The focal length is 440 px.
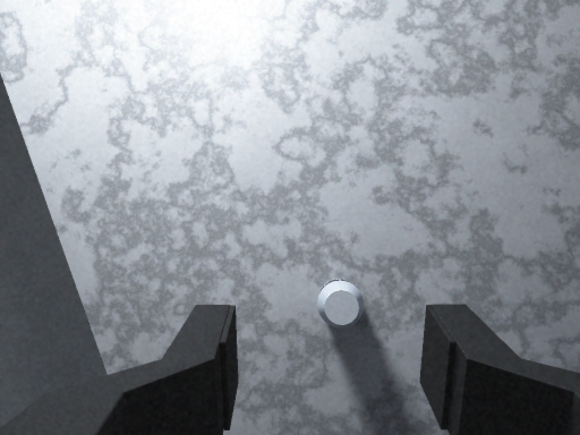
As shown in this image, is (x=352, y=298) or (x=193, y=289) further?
(x=193, y=289)

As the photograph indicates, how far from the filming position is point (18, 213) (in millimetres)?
1509

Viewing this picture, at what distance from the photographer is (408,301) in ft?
1.59

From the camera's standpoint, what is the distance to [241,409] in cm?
48.7

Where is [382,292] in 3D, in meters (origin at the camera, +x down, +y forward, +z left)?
(0.083, 0.488, -0.101)

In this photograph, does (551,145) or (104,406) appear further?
(551,145)

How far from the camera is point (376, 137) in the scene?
50.7cm

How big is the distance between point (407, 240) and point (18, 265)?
1.45m

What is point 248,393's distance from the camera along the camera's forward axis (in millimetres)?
489

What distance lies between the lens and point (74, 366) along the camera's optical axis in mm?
1436

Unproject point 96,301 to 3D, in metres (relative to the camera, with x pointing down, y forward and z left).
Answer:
(0.098, 0.514, 0.223)

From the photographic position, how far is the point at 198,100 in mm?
530

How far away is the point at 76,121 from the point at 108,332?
25.5cm

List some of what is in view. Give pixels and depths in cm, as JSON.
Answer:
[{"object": "bottle", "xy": [340, 304], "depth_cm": 38.9}]

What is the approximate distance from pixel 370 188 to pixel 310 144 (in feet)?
0.28

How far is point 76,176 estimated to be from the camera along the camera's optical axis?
1.749 ft

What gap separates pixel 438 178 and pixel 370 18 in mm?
205

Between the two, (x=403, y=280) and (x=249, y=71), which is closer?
(x=403, y=280)
